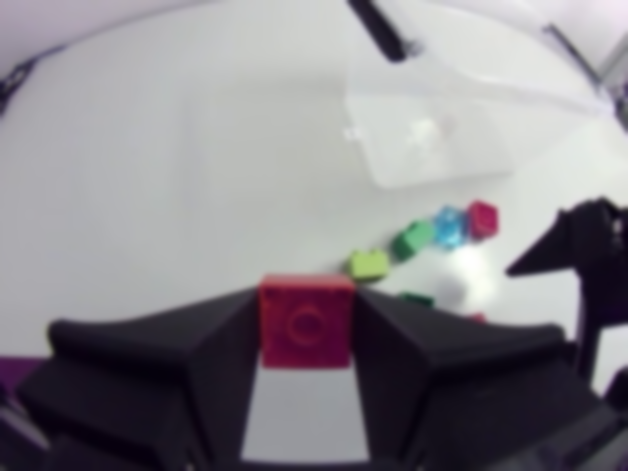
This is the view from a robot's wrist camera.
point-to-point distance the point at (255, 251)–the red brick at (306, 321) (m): 0.174
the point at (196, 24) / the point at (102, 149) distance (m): 0.274
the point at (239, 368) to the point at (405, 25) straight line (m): 0.195
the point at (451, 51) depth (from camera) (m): 0.287
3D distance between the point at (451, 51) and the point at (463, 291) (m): 0.283
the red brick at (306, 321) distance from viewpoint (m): 0.096
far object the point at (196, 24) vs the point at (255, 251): point at (196, 24)
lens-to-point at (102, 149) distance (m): 0.278
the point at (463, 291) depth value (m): 0.272
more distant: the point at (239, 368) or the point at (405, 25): point at (405, 25)
